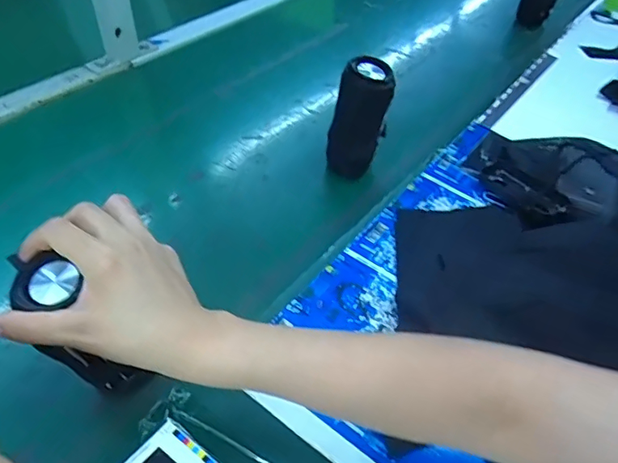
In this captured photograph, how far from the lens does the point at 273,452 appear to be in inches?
15.92

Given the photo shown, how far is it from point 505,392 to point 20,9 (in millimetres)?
1452

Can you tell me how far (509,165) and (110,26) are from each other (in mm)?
608

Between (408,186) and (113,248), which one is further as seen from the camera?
(408,186)

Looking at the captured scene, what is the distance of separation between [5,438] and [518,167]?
2.016ft

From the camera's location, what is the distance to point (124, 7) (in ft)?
2.437

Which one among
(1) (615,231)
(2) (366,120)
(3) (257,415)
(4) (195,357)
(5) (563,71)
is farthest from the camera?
(5) (563,71)

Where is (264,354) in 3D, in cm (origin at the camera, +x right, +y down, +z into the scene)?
(-2.9, 8.0, 32.9)

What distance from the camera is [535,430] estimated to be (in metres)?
0.301

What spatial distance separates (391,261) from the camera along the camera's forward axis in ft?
1.817

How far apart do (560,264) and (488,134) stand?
30.6 centimetres

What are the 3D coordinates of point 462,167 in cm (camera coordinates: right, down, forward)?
(20.7, -8.7, 67.9)

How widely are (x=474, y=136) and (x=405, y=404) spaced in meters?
0.494

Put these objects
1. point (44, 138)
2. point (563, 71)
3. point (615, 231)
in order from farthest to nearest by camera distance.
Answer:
1. point (563, 71)
2. point (44, 138)
3. point (615, 231)

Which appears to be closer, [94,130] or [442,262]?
[442,262]

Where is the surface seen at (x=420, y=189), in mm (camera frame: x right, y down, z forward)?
(141, -54, 637)

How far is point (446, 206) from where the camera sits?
62.3 cm

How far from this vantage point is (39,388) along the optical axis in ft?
1.355

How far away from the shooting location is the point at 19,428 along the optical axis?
392mm

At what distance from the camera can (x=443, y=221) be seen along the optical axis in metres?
0.588

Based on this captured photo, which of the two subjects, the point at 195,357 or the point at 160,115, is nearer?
the point at 195,357

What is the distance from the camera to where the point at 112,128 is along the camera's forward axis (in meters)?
0.848

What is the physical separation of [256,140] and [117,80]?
0.917 feet
